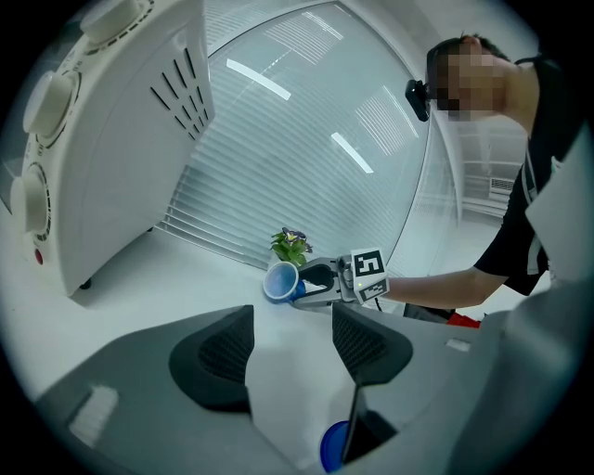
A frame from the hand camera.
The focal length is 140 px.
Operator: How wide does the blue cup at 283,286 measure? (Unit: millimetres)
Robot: 76
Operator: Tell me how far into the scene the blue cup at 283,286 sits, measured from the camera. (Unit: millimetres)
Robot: 272
